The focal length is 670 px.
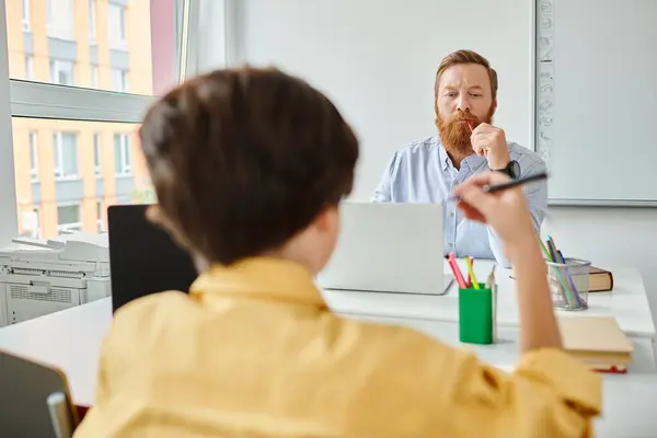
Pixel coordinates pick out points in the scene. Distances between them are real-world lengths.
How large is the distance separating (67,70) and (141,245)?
1.58 metres

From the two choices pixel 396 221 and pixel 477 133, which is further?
pixel 477 133

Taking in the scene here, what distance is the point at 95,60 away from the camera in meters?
2.91

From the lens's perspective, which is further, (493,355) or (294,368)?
(493,355)

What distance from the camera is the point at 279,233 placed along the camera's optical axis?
70cm

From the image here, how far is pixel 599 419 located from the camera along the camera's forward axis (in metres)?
1.01

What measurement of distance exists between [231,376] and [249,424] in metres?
0.05

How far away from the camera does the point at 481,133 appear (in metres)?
2.32

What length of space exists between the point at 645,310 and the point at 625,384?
1.60ft

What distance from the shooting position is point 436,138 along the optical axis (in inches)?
114

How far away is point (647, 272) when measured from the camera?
3.00m

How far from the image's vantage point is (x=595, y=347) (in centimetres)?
118

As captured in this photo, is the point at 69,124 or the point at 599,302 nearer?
the point at 599,302

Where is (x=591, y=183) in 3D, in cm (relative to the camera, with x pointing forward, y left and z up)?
(300, -117, 16)

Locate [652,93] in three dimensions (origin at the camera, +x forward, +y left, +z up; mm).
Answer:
(2889, -1386, 537)

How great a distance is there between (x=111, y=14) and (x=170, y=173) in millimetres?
2603

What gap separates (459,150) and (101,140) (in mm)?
1544

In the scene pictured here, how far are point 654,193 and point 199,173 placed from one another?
2.73m

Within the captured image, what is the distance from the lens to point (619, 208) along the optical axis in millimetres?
3004

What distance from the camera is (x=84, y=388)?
4.00 feet

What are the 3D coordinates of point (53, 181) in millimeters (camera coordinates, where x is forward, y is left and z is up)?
(2688, 1097, 151)

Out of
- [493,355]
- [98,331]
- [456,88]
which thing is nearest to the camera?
[493,355]

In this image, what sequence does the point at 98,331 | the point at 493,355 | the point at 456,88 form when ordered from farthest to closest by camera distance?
the point at 456,88 > the point at 98,331 > the point at 493,355
